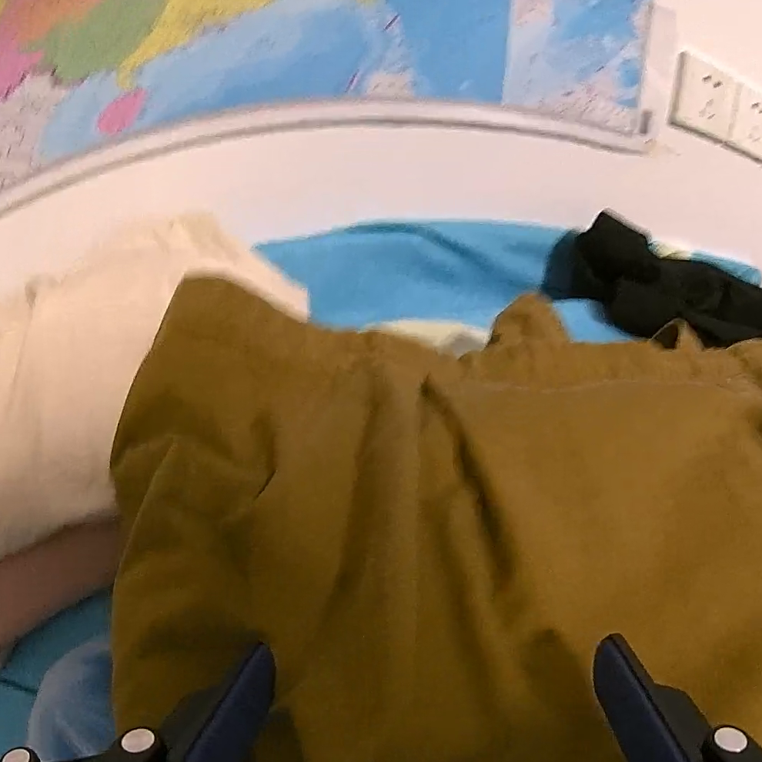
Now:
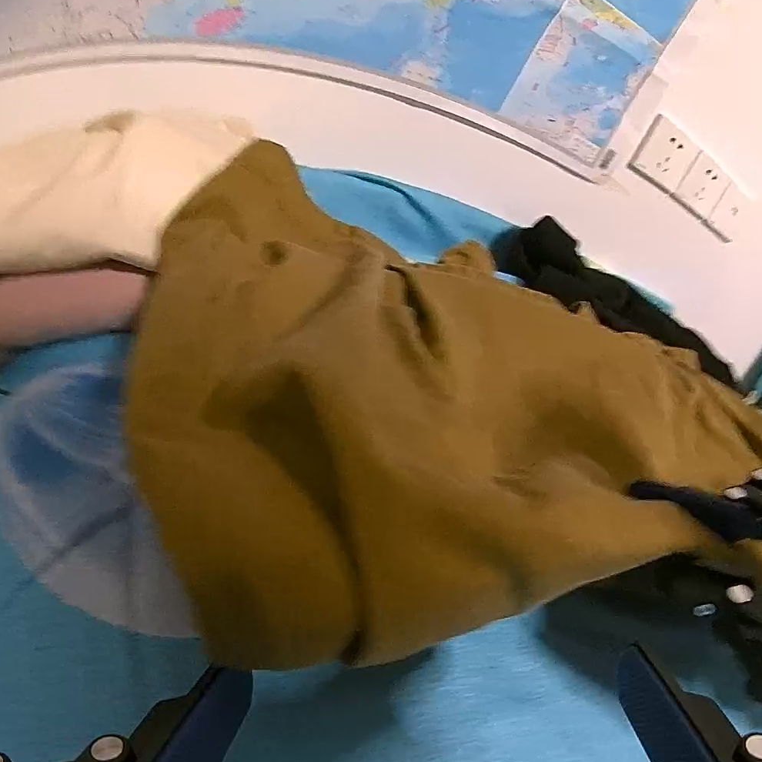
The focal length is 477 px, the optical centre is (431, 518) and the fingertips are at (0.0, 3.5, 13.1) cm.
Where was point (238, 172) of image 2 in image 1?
[177, 343]
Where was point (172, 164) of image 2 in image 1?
[95, 356]
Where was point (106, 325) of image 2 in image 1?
[95, 586]
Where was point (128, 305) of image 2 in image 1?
[114, 559]
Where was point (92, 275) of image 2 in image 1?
[57, 545]
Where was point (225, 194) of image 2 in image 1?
[171, 383]
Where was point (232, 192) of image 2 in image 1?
[178, 377]
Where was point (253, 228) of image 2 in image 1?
[224, 414]
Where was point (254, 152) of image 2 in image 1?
[186, 305]
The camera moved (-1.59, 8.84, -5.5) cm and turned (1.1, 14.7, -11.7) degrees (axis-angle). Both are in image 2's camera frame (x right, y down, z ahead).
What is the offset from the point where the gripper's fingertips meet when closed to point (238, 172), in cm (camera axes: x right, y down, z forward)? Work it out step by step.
In image 1: (177, 343)
Lens distortion: too large to triangulate
Estimated depth ≈ 17.0 cm
Right of the camera ≈ -9.2 cm
Down from the camera ≈ -16.6 cm
Offset = (right, down, depth) - fingertips = (-9.2, -16.6, 17.0) - (0.0, 3.5, 13.1) = (-9.2, -20.1, 3.9) cm
Would the fingertips close on that exact spot? no
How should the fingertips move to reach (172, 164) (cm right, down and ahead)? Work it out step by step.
In image 1: (95, 356)
Lens distortion: too large to triangulate
Estimated depth ≈ 16.1 cm
Right of the camera ≈ -12.9 cm
Down from the camera ≈ -17.6 cm
Offset = (right, down, depth) - fingertips = (-12.9, -17.6, 16.1) - (0.0, 3.5, 13.1) = (-12.9, -21.1, 3.0) cm
Would the fingertips close on that exact spot? no
